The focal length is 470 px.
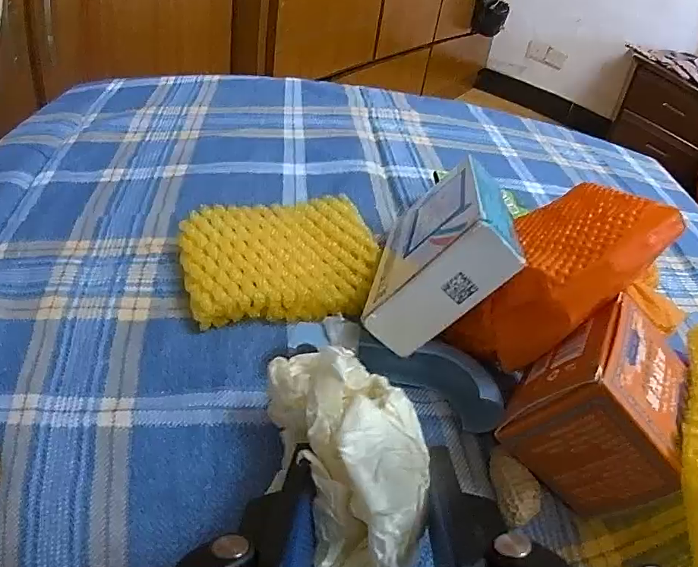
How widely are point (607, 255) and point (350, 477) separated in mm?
91

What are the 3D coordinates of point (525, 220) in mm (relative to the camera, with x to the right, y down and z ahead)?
(62, -23, 156)

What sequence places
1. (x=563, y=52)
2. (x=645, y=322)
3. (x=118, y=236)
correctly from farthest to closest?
1. (x=563, y=52)
2. (x=118, y=236)
3. (x=645, y=322)

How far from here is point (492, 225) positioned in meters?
0.12

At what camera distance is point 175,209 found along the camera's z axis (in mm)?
217

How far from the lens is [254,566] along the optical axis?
0.231ft

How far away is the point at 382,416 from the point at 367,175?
0.587ft

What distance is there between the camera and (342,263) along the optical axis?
18.4cm

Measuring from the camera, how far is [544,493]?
0.13 m

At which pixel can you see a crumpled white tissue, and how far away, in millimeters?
(359,445), 98 millimeters

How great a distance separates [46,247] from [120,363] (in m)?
0.09

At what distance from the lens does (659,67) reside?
1.33 meters

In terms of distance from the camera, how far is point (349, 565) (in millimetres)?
94

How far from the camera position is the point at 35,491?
111 mm

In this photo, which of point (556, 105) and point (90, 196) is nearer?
point (90, 196)

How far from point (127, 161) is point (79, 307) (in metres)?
0.12

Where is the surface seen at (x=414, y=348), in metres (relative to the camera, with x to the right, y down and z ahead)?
(0.020, 0.019, 0.139)
